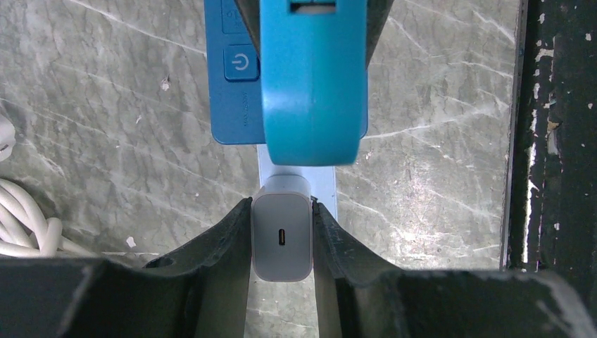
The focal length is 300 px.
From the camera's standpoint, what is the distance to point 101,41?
0.655 feet

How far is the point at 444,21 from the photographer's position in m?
0.187

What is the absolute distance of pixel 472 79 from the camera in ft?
0.624

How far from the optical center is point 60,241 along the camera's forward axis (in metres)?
0.196

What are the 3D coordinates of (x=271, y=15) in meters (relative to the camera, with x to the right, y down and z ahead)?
(-0.004, -0.025, 0.048)

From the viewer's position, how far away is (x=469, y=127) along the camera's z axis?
0.193 meters

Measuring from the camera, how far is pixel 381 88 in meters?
0.194

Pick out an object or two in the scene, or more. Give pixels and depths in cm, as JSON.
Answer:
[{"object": "blue socket block", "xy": [312, 77], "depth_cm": 5.1}, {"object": "power button", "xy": [241, 63], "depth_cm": 10.9}, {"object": "white plug", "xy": [281, 239], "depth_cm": 13.5}]

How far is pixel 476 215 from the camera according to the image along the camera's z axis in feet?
0.655

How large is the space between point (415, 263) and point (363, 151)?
0.084m

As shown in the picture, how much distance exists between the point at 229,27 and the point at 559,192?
0.727 ft

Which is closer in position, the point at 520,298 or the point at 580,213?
the point at 520,298

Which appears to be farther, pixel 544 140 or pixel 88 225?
pixel 88 225

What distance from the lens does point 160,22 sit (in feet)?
0.643

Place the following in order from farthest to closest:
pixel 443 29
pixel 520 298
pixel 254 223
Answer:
pixel 443 29, pixel 254 223, pixel 520 298

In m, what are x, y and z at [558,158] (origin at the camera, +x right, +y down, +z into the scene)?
(0.167, -0.008, 0.192)

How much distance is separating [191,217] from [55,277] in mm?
184

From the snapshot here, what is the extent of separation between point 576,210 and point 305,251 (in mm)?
186
